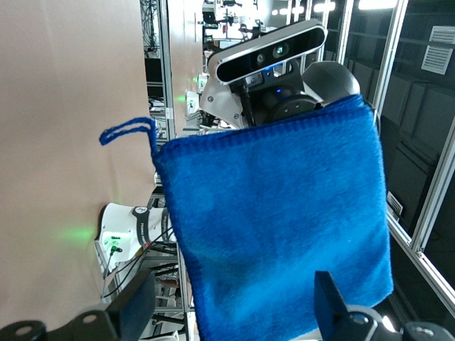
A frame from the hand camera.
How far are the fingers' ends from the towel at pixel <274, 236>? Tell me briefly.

From the fingertips, the distance to the towel at pixel <274, 236> comes to 4.3 cm.

